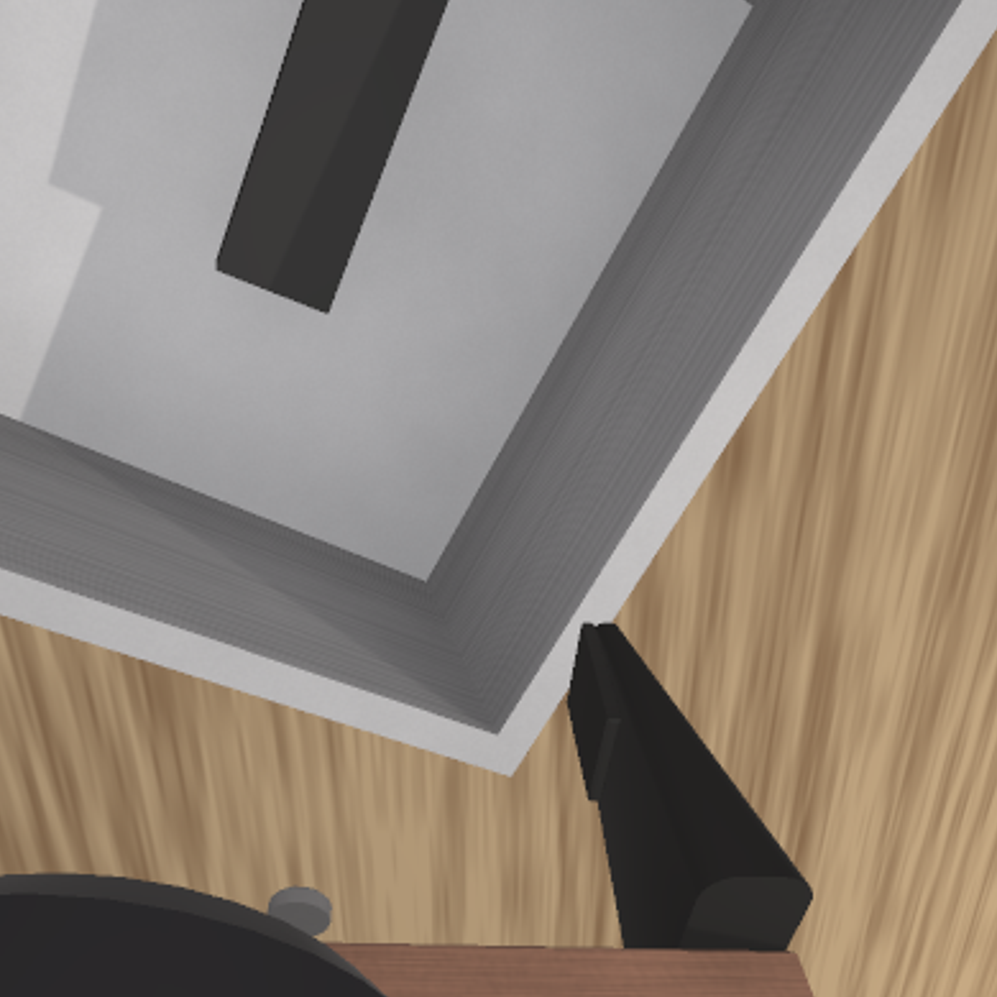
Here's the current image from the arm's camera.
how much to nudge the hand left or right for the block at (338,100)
15 mm right

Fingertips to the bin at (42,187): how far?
Approximately 99 mm

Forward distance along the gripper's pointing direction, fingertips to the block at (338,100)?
Approximately 72 mm

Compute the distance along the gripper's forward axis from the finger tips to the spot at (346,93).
Approximately 72 mm

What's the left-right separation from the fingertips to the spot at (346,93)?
16 mm right

